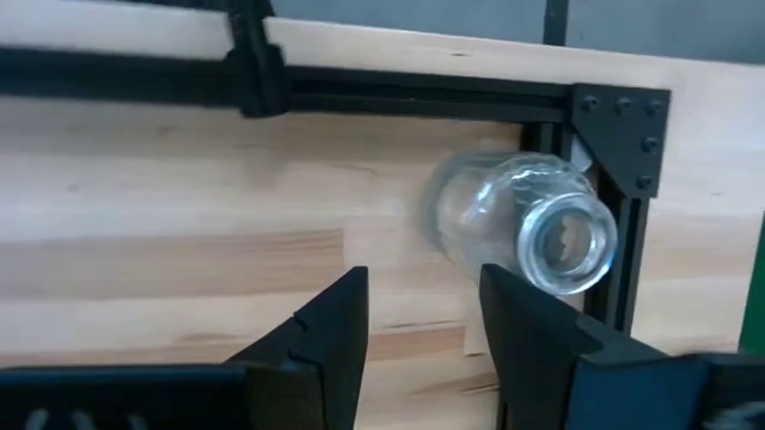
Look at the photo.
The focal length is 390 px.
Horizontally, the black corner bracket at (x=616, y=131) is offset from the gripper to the right.
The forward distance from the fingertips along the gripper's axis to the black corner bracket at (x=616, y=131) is 12 cm.
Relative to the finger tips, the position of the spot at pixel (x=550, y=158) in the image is higher.
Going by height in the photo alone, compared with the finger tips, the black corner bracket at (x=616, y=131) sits higher.
